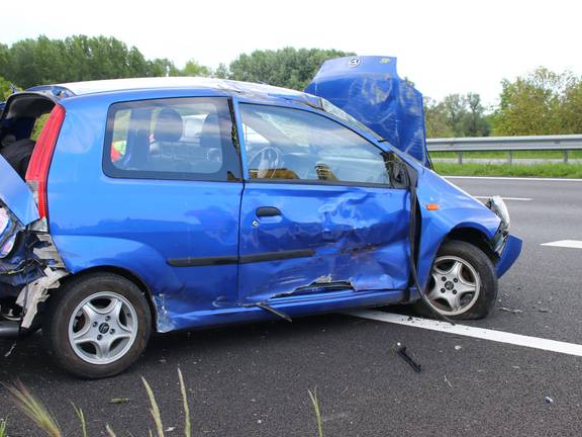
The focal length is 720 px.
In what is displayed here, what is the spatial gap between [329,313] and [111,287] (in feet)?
5.66

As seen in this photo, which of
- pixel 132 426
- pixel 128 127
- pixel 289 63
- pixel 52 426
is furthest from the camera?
pixel 289 63

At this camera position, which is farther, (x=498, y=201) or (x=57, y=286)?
(x=498, y=201)

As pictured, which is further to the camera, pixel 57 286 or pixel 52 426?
pixel 57 286

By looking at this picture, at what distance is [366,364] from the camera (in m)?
4.06

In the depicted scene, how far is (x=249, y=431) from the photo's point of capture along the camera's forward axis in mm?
3221

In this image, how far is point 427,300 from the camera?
478 cm

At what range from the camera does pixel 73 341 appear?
3744 mm

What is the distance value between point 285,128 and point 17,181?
164cm

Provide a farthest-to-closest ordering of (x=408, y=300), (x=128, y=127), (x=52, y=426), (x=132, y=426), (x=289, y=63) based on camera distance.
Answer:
(x=289, y=63)
(x=408, y=300)
(x=128, y=127)
(x=132, y=426)
(x=52, y=426)

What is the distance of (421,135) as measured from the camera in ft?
19.1

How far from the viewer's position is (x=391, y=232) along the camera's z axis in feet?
15.2

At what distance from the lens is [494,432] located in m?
3.19

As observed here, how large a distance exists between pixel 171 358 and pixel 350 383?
111cm

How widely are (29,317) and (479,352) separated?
8.31 ft

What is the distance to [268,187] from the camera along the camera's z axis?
13.9 ft

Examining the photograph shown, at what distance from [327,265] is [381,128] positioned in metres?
1.92

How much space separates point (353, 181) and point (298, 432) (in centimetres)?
186

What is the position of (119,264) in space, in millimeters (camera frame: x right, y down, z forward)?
(-909, 244, 3792)

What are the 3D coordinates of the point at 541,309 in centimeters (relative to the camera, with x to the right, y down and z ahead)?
(179, 65, 518)

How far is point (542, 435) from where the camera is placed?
3.15 metres

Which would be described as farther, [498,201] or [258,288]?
[498,201]

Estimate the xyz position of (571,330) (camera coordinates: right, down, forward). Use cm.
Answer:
(180, 72, 466)
